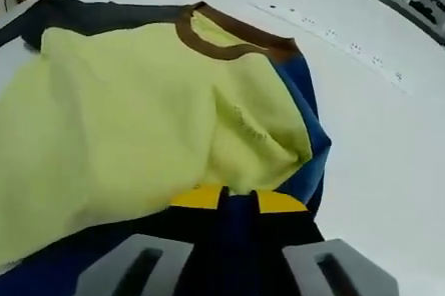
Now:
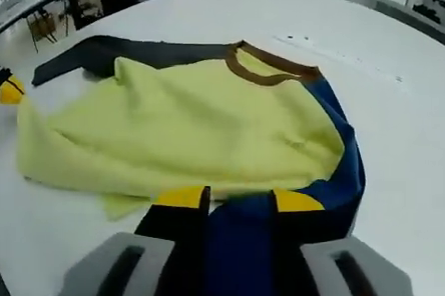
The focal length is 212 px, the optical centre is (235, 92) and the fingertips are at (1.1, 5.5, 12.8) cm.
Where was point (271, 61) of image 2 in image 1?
[233, 28]
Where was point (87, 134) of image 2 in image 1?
[15, 115]
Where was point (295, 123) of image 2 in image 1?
[254, 109]
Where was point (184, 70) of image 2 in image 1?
[123, 37]
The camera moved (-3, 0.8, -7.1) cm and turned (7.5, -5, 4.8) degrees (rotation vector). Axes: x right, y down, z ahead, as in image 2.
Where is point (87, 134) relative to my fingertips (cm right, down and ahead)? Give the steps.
In image 1: (15, 115)
Lens distortion: too large to triangulate
Depth ≈ 19.3 cm
Right of the camera ≈ -16.6 cm
Down from the camera ≈ 4.7 cm
From the fingertips = (right, down, depth) - fingertips = (-16.6, 4.7, 19.3) - (1.1, 5.5, 12.8) = (-17.7, -0.8, 6.5) cm
Would closing now pinch that exact spot? no
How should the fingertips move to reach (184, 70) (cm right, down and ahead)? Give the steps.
In image 1: (123, 37)
Lens distortion: too large to triangulate
Depth ≈ 28.9 cm
Right of the camera = (x - centre x) * depth / focal length = (184 - 235) * 28.9 / 212 = -7.0 cm
Down from the camera = (y - centre y) * depth / focal length = (70 - 92) * 28.9 / 212 = -3.0 cm
From the fingertips = (right, down, depth) - fingertips = (-7.0, -3.0, 28.9) - (1.1, 5.5, 12.8) = (-8.1, -8.5, 16.1) cm
Would closing now pinch that exact spot? no
